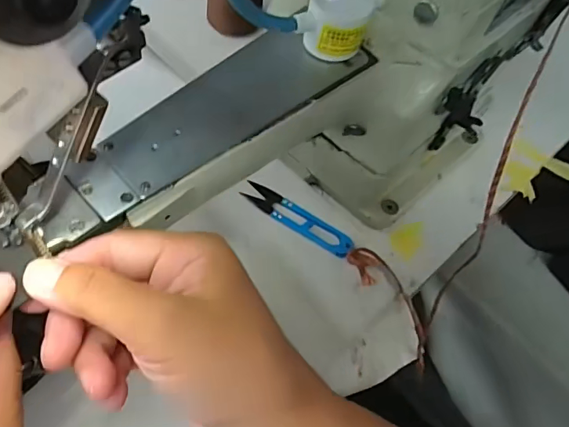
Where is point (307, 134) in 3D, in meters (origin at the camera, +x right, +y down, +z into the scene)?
(0.014, -0.050, 0.303)

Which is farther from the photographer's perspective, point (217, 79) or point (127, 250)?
point (217, 79)

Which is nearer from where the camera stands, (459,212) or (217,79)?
(217,79)

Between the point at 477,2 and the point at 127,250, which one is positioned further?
the point at 477,2

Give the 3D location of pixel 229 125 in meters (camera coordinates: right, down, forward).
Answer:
(-0.031, -0.049, 0.257)

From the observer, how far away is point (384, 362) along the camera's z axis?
14.69 inches

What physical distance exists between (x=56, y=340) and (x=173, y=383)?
55 millimetres

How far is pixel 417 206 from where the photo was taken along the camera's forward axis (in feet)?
1.443

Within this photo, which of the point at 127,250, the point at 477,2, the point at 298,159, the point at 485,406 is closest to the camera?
the point at 127,250

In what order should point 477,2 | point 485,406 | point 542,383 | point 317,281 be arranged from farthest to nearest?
point 485,406, point 542,383, point 317,281, point 477,2

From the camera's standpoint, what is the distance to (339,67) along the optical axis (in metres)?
0.290

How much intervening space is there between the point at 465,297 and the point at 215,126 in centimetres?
47.9

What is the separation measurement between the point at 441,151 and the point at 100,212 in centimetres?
33.7

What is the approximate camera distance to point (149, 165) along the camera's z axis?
238 millimetres

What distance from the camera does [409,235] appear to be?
423 millimetres

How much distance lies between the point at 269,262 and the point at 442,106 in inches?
6.52

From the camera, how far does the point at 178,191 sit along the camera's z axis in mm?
240

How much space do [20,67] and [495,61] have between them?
32.3cm

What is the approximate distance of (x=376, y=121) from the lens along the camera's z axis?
337 millimetres

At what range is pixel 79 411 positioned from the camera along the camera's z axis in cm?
29.0

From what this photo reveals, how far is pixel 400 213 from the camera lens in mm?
429

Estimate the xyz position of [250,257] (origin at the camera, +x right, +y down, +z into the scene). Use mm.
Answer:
(-28, 35, 366)
